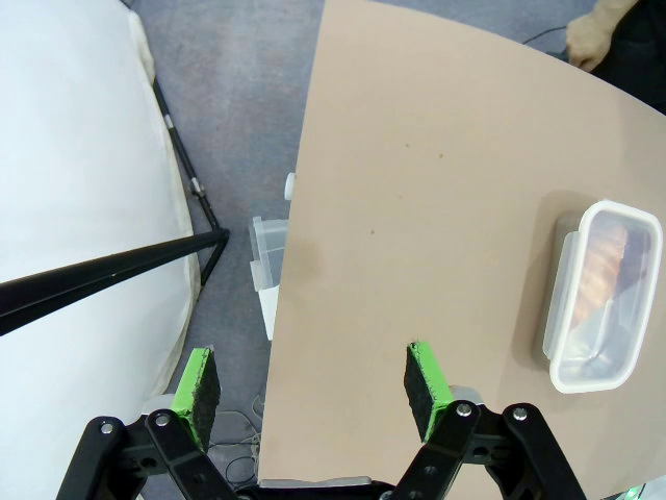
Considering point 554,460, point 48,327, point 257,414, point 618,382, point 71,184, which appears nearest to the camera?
point 554,460

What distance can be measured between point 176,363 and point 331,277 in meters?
1.035

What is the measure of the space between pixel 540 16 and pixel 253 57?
1.149m

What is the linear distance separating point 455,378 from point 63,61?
951 millimetres

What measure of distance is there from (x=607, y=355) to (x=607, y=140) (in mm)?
260

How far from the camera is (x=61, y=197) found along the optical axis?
565mm

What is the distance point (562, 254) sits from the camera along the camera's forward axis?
34.0 cm

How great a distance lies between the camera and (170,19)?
1.105 metres

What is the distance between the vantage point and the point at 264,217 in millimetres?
1224

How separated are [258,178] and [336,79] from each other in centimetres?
92.5

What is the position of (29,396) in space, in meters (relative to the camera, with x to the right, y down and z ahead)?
(-0.479, 0.222, 0.428)

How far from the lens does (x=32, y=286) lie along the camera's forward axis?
24.4cm

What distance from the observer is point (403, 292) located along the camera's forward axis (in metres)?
0.347

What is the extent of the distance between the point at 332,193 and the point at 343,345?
14.2 cm

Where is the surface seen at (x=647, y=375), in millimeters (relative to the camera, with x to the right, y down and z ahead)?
(449, 171, 384)

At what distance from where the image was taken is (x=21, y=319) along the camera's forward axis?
242 mm

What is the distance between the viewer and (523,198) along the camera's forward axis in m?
0.342

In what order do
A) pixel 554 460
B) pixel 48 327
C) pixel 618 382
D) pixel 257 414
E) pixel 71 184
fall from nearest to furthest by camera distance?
pixel 554 460 < pixel 618 382 < pixel 48 327 < pixel 71 184 < pixel 257 414

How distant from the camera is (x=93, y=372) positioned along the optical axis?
60.1 cm

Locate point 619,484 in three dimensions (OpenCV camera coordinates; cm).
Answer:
(48.4, 38.6, 41.5)

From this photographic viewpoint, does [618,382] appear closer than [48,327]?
Yes

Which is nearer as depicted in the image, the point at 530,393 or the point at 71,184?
the point at 530,393

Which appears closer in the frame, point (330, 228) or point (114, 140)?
point (330, 228)
